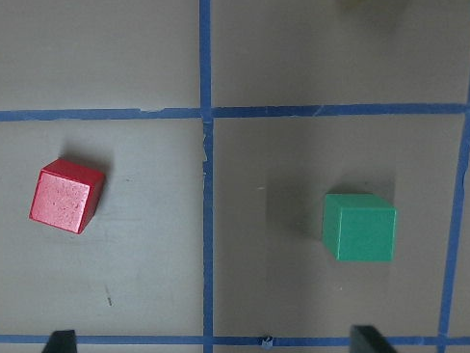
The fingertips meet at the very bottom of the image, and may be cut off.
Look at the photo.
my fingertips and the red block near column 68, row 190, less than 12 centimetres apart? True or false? false
